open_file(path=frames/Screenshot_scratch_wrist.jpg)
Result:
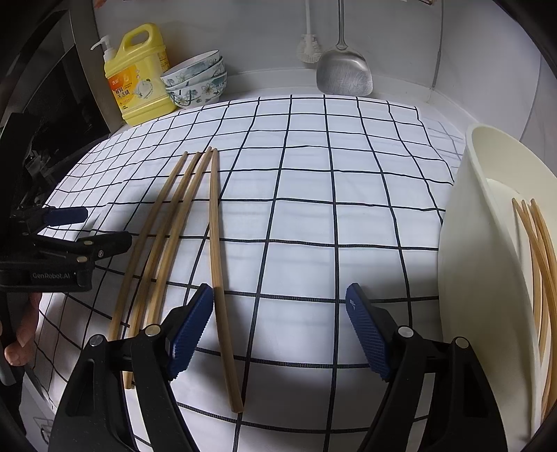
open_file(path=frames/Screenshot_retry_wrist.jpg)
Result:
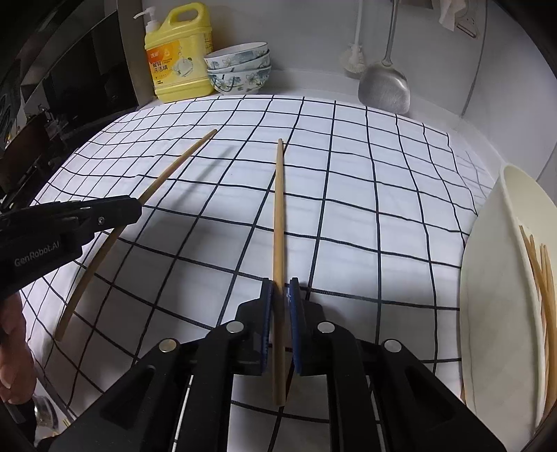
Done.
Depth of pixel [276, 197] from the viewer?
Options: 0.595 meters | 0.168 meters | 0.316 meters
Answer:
0.168 meters
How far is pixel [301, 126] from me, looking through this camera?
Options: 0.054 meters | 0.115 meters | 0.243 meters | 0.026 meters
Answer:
0.243 meters
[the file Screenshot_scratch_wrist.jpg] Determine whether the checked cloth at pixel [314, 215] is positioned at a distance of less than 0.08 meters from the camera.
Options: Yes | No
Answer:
No
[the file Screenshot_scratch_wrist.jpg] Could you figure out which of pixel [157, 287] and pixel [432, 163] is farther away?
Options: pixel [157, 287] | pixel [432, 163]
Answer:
pixel [432, 163]
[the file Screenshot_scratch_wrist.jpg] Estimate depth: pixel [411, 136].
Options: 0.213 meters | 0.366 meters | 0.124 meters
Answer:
0.213 meters
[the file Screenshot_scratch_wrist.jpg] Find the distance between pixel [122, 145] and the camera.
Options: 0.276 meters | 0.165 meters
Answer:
0.276 meters
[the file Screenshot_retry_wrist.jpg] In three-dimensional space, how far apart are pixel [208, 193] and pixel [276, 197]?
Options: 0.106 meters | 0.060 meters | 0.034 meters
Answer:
0.060 meters
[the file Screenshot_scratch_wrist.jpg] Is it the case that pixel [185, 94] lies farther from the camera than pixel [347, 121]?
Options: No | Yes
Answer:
Yes
